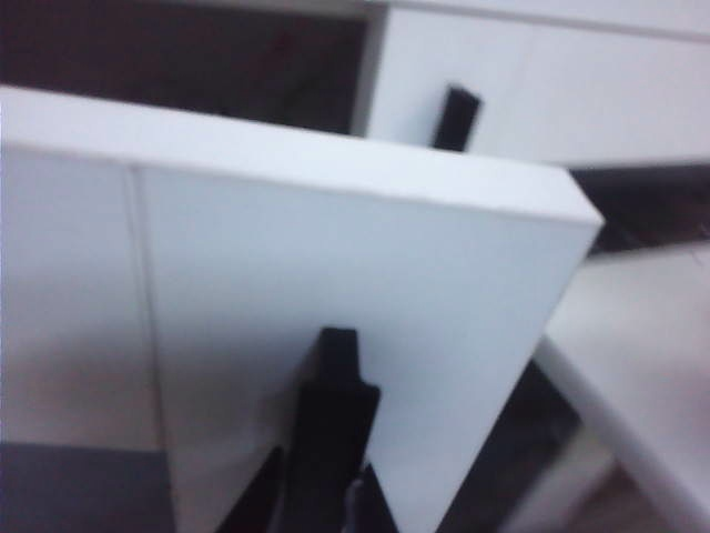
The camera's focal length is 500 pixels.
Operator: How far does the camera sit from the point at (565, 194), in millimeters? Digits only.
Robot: 76
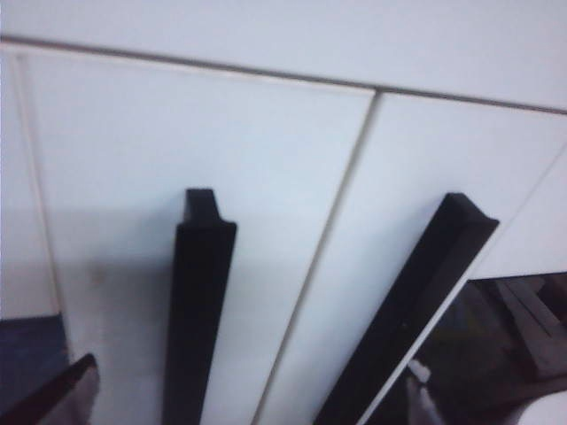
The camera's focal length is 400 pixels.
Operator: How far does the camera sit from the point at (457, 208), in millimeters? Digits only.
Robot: 110
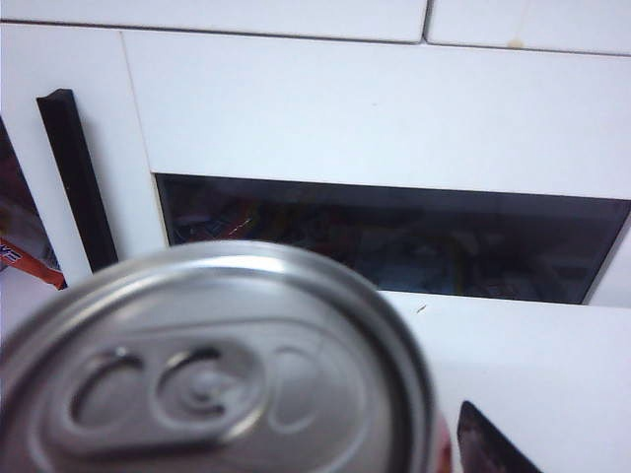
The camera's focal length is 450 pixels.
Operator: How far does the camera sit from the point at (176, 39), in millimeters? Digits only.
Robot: 189
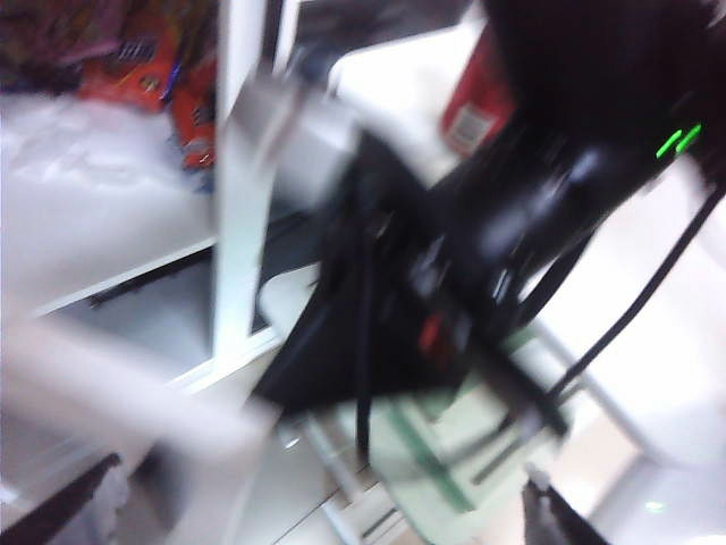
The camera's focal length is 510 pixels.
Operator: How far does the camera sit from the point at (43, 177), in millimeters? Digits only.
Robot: 663
